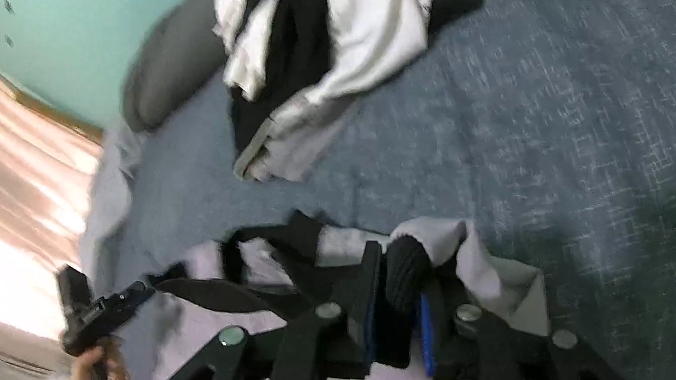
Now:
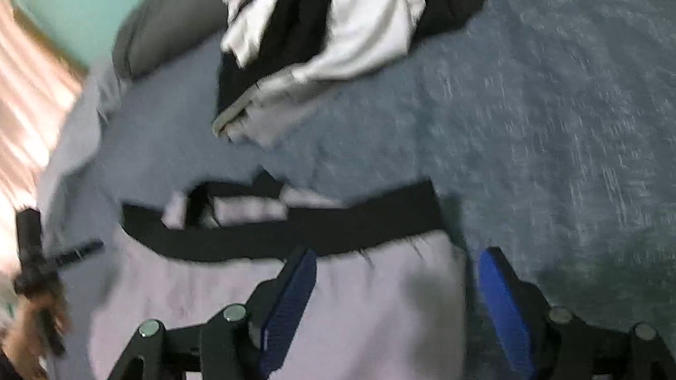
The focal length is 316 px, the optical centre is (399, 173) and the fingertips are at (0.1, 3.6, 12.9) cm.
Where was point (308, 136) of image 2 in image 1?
[338, 162]
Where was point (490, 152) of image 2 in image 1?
[550, 147]
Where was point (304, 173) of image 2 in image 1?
[343, 205]
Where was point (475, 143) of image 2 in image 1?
[529, 138]
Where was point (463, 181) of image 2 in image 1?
[525, 187]
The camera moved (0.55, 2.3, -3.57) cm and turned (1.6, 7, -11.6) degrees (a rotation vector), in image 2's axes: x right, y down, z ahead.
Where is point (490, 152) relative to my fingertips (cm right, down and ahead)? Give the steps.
Same point in image 1: (550, 147)
Lens distortion: small
Corrected for the turn = (550, 147) rotated by (-1.6, -7, 11.6) degrees = (506, 182)
Shift in y = 182 - 152 = 30 px
Pixels from centre = 182 - 173 = 9 px
Depth = (focal length * move down - pixels from centre * move ahead) / shift = (316 * 2.3 - 9 * (-3.57)) / 30 = (726.8 - (-32.13)) / 30 = 758.93 / 30 = 25.3 cm
Right of the camera ~ 7.6 cm
Down from the camera ~ -1.7 cm
Offset = (right, down, depth) - fingertips = (7.6, -1.7, 25.3) - (0.1, 3.6, 12.9) = (7.5, -5.3, 12.4) cm
Between the fingers? no
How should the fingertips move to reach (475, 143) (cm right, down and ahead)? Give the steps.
Same point in image 1: (529, 138)
Lens distortion: small
Corrected for the turn = (529, 138) rotated by (-1.6, -7, 11.6) degrees = (489, 170)
Shift in y = 170 - 143 = 27 px
Pixels from centre = 170 - 173 = -3 px
Depth = (focal length * move down - pixels from centre * move ahead) / shift = (316 * 2.3 - (-3) * (-3.57)) / 27 = (726.8 - 10.71) / 27 = 716.09 / 27 = 26.5 cm
Right of the camera ~ 6.5 cm
Down from the camera ~ -2.6 cm
Offset = (right, down, depth) - fingertips = (6.5, -2.6, 26.5) - (0.1, 3.6, 12.9) = (6.4, -6.2, 13.6) cm
Between the fingers? no
